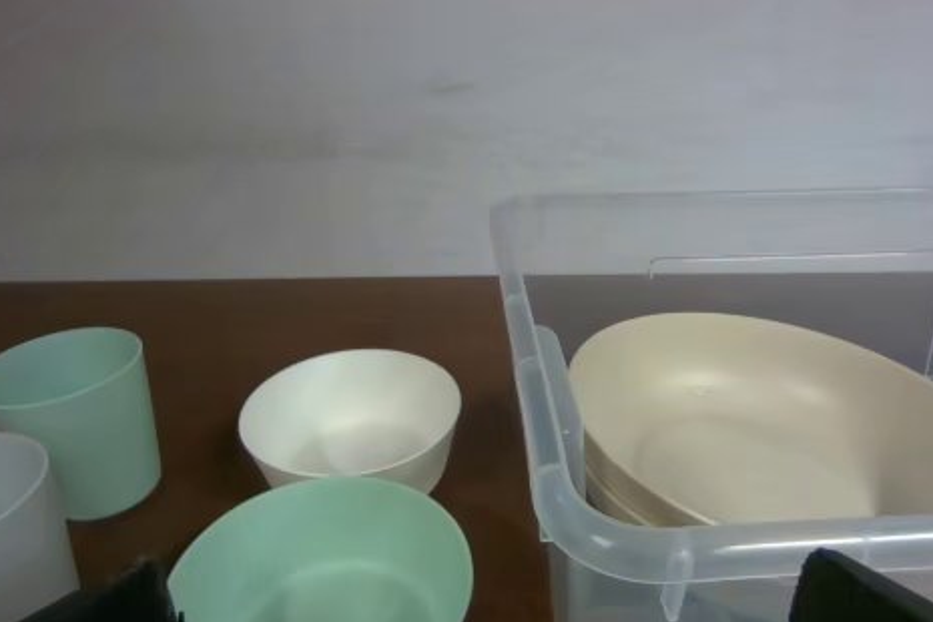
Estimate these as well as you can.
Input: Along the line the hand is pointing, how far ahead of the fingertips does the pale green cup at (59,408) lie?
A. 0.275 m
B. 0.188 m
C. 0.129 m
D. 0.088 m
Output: B
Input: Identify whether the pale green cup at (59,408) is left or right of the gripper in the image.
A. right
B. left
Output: B
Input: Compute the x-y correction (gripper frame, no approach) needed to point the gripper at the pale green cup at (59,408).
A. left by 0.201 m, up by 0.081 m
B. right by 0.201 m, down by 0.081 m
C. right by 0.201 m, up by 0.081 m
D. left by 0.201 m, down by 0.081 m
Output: D
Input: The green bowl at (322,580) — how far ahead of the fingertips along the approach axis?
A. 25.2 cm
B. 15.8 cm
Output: B
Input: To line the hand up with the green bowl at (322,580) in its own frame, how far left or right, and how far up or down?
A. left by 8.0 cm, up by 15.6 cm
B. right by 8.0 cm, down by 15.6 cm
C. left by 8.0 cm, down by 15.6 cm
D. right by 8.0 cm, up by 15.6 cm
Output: C
